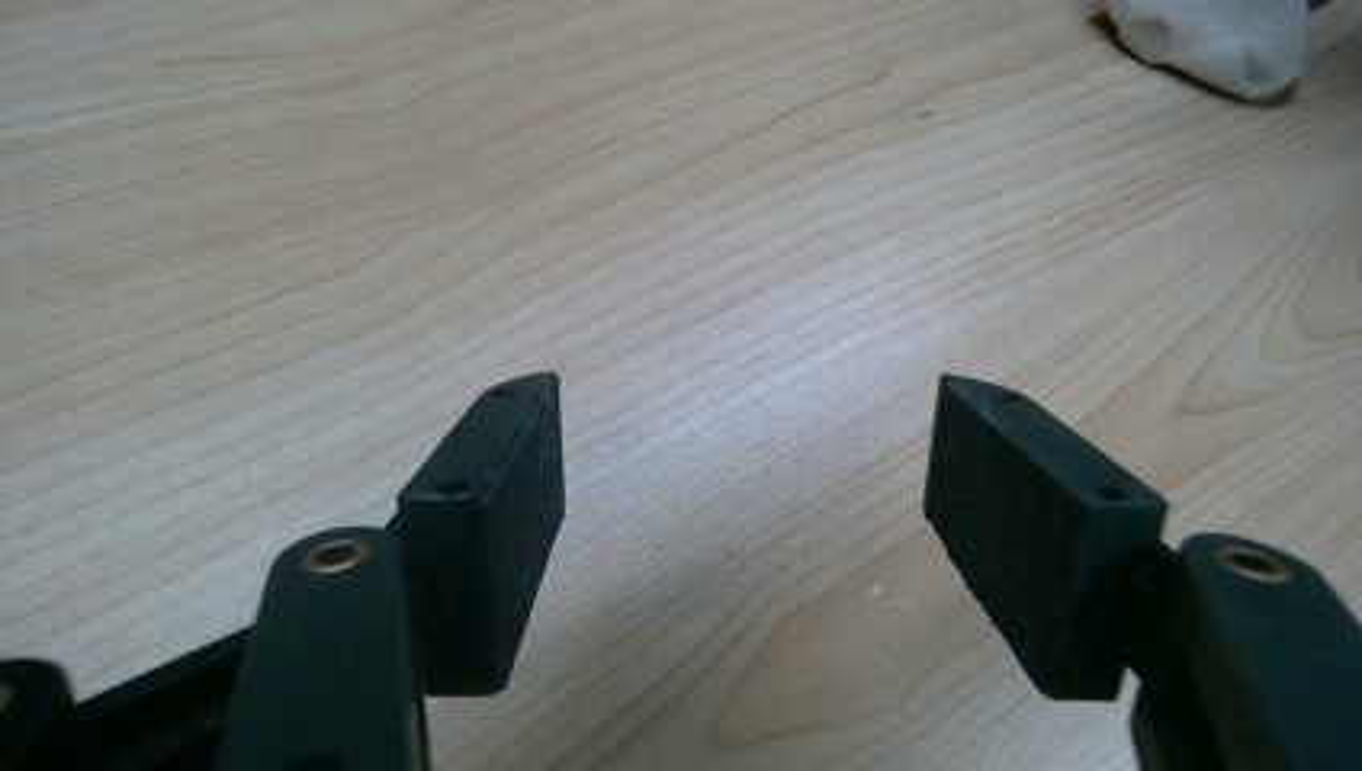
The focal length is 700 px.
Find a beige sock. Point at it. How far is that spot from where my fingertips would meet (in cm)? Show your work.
Where the fingertips would meet: at (740, 432), depth ≈ 11.4 cm
Beige sock: at (1231, 40), depth ≈ 22.3 cm
Forward = object depth - fingertip depth = 22.3 - 11.4 = 10.9 cm
Right of the fingertips ≈ 16.8 cm
Down from the fingertips ≈ -11.9 cm
Straight-line distance = √(forward² + right² + down²) = √(10.9² + 16.8² + (-11.9)²) = 23.3 cm
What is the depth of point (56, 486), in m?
0.134
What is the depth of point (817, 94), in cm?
21.0
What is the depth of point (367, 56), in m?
0.206
